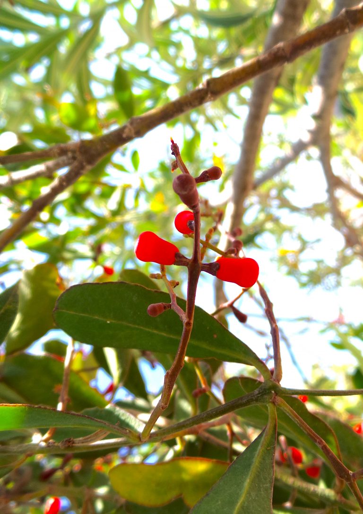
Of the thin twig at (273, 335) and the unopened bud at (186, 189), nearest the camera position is the unopened bud.
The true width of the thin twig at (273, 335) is 2 millimeters.
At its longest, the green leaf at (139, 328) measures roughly 56 millimeters.
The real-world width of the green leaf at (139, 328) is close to 14 millimeters.
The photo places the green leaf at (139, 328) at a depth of 159 millimeters.
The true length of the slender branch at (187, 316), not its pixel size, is 62 millimeters.
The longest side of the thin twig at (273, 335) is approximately 26 millimeters.
